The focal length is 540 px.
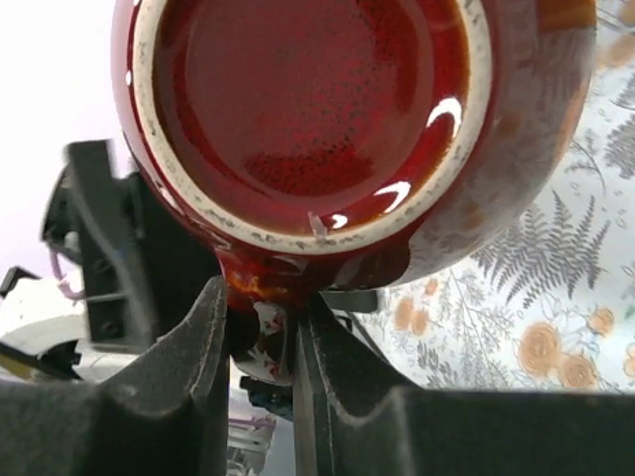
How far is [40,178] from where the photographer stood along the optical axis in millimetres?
769

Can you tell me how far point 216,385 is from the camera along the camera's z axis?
3.04 inches

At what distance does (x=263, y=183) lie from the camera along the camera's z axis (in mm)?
91

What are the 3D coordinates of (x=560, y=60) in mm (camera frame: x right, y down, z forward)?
(39, -29, 90)

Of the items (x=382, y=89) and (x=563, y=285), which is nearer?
(x=382, y=89)

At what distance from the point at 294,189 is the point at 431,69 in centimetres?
2.9

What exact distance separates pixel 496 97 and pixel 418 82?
1.2 cm

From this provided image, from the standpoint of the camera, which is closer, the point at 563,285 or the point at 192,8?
the point at 192,8

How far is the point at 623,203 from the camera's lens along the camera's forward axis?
383mm

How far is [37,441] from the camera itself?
31mm

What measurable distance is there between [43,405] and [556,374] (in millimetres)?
414

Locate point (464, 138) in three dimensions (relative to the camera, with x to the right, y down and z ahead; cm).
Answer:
(2.2, -1.5, 8.4)

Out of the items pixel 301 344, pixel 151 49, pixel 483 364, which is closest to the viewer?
pixel 151 49

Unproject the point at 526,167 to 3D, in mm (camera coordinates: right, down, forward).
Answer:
(36, -12, 96)

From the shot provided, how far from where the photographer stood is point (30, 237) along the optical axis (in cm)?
79.4

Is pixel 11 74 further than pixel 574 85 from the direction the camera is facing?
Yes

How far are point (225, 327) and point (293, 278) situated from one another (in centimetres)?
1.7

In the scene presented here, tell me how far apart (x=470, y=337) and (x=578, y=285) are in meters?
0.123

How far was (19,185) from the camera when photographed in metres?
0.766

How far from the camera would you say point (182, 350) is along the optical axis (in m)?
0.092

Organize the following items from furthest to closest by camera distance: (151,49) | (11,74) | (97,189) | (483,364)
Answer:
(11,74), (483,364), (97,189), (151,49)

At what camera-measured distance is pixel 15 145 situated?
74.6cm

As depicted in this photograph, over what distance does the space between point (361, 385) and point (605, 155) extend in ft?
1.309
